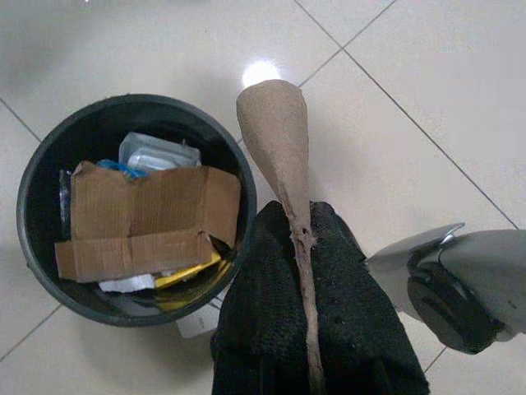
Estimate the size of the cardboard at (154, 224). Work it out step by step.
Actual size ≈ 18.7 cm
Edge pixels: (71, 221), (236, 227)
Apparent size = sqrt((236 - 71)^2 + (227 - 221)^2) = 165 px
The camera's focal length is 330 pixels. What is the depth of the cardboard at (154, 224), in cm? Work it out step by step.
Depth = focal length * actual size / apparent size = 330 * 18.7 / 165 = 37.4 cm
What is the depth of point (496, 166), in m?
0.655
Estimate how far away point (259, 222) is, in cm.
8.4
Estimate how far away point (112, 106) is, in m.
0.375
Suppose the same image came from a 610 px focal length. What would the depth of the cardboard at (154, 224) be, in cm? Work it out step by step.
Depth = focal length * actual size / apparent size = 610 * 18.7 / 165 = 69.1 cm
